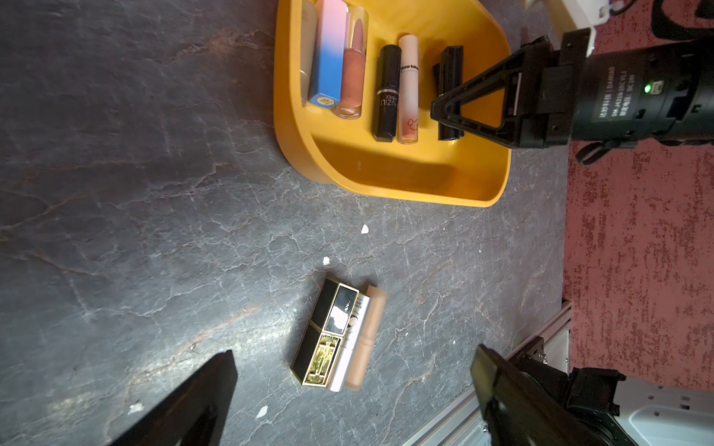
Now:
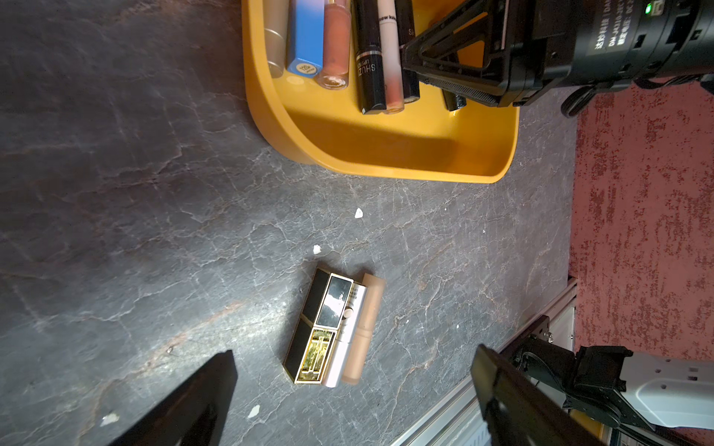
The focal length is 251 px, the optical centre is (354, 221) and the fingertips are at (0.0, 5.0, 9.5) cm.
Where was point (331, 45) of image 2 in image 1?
[347, 83]
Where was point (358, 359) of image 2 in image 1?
[360, 366]
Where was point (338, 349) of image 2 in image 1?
[343, 355]
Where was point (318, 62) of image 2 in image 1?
[336, 97]
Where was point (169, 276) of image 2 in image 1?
[197, 278]
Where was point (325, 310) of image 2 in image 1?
[332, 318]
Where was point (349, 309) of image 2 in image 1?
[354, 317]
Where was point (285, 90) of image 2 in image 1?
[308, 119]
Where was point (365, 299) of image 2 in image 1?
[368, 309]
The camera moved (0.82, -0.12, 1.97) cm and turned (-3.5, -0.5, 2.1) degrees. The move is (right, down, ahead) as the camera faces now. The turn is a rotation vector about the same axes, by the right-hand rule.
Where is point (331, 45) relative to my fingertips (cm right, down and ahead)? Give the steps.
Same point in image 1: (347, 83)
Lens distortion: small, but non-square pixels can throw off triangulation
Estimated depth: about 17.0 cm
Right of the camera: about -1.6 cm
Down from the camera: about -11.1 cm
From the fingertips = (right, down, depth) - fingertips = (-1.6, -11.1, 17.0) - (0.0, 5.0, 9.5) = (-1.6, -16.1, 7.5) cm
Between the fingers? no
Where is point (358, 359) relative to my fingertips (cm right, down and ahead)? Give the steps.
Same point in image 1: (360, 366)
Lens distortion: small
Without the rotation = (360, 366) rotated by (3.5, 0.5, -2.1) degrees = (367, 346)
Shift in y = 346 - 359 = -13 px
Pixels from centre = 346 - 221 = 125 px
Depth = (focal length * move down - pixels from centre * move ahead) / shift = (251 * (-0.12) - 125 * 1.97) / (-13) = (-30.12 - 246.25) / (-13) = -276.37 / (-13) = 21.3 cm
Right of the camera: about 0.3 cm
Down from the camera: about 11.0 cm
From the fingertips = (right, down, depth) - fingertips = (0.3, 11.0, 21.3) - (0.0, 5.0, 9.5) = (0.3, 6.0, 11.8) cm
Between the fingers? no
